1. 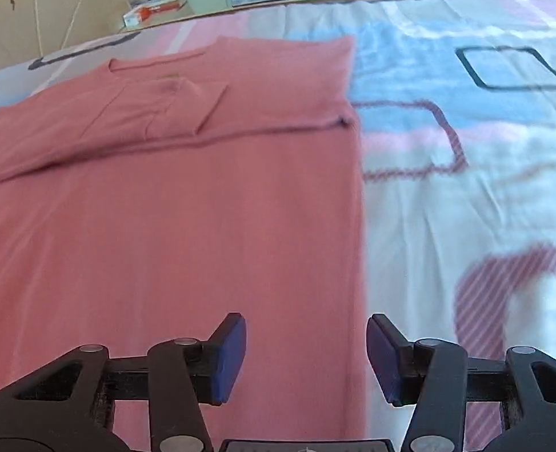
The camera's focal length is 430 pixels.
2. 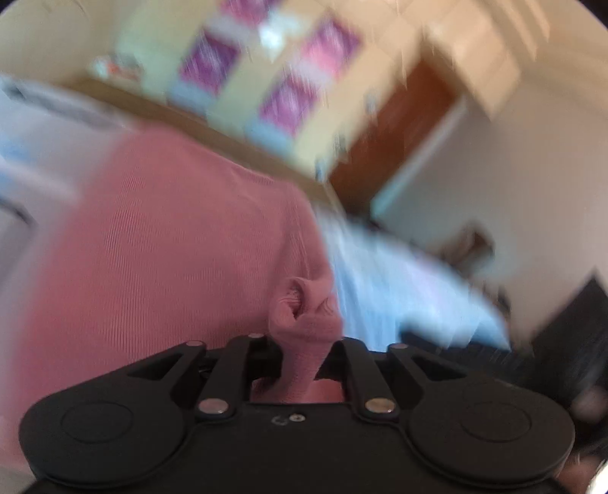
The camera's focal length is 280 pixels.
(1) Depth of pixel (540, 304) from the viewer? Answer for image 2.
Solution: about 1.618 metres
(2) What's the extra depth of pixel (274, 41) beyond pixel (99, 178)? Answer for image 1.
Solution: about 0.158 metres
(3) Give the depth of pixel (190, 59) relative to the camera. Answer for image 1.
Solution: about 0.536 metres
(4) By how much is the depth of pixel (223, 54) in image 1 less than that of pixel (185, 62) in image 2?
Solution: 1.239 metres
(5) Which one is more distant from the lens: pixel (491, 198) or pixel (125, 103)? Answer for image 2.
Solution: pixel (491, 198)
